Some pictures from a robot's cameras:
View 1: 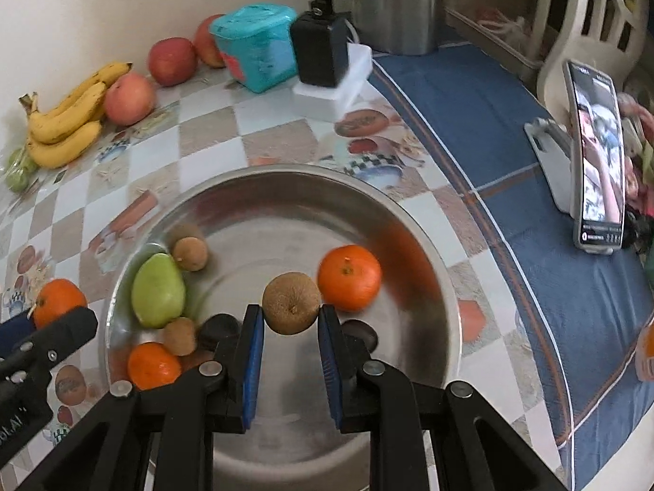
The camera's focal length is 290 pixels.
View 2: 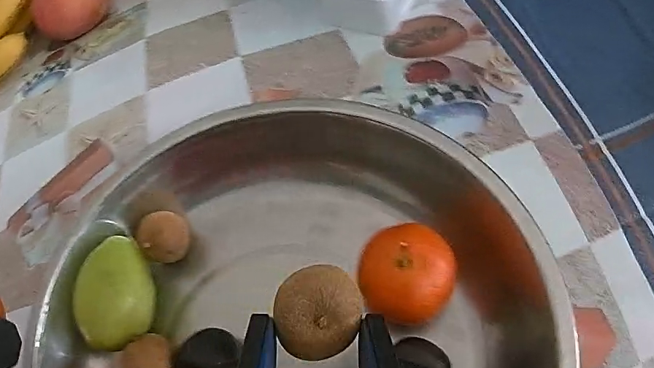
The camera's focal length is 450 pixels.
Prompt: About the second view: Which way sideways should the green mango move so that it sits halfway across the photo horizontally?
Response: Right.

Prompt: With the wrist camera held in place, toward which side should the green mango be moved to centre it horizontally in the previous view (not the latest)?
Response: Right.

